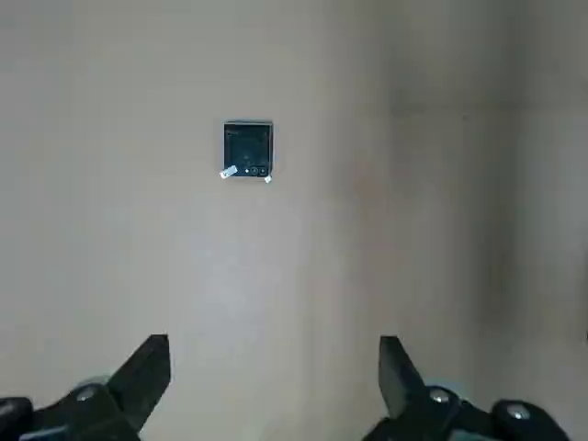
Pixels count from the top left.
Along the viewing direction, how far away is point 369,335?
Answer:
around 0.608 meters
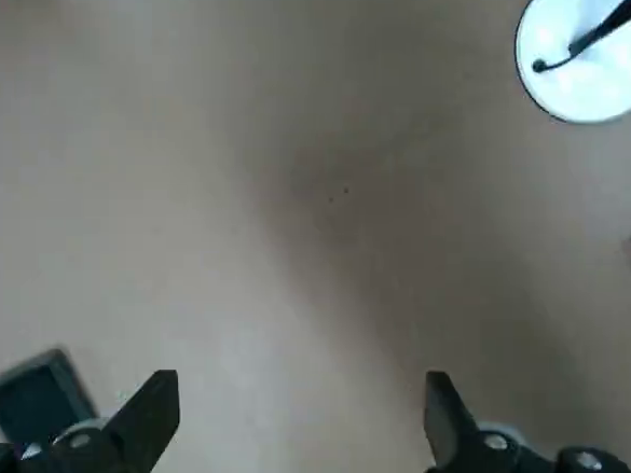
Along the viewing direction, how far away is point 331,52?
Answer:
around 0.384 meters
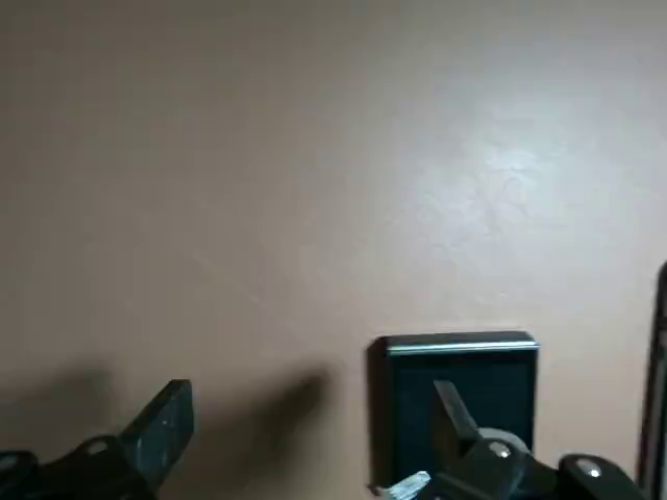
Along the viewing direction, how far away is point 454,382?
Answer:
around 0.196 meters
